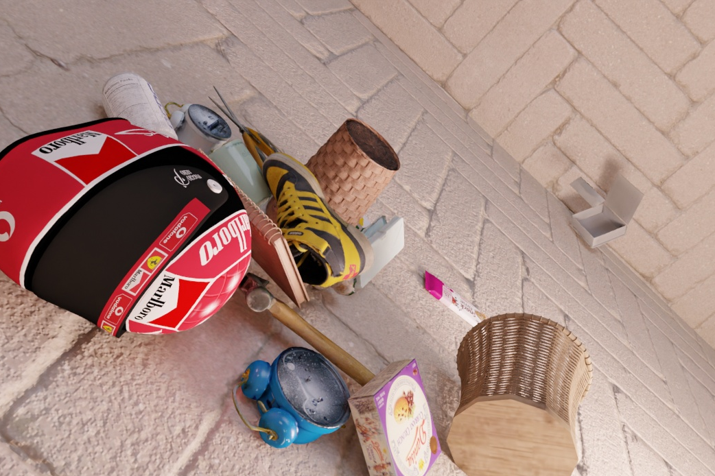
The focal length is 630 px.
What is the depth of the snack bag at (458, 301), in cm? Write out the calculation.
Edge pixels: (424, 276), (482, 321)
Real size ~ 15.7 cm
Size in the image = sqrt((482 - 424)**2 + (321 - 276)**2) = 73 px
Distance = focal length * real size / size in the image = 630 * 15.7 / 73 = 135.5 cm
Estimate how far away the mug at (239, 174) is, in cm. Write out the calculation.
Edge pixels: (216, 148), (268, 201)
Real size ~ 12.1 cm
Size in the image = sqrt((268 - 216)**2 + (201 - 148)**2) = 74 px
Distance = focal length * real size / size in the image = 630 * 12.1 / 74 = 103.0 cm
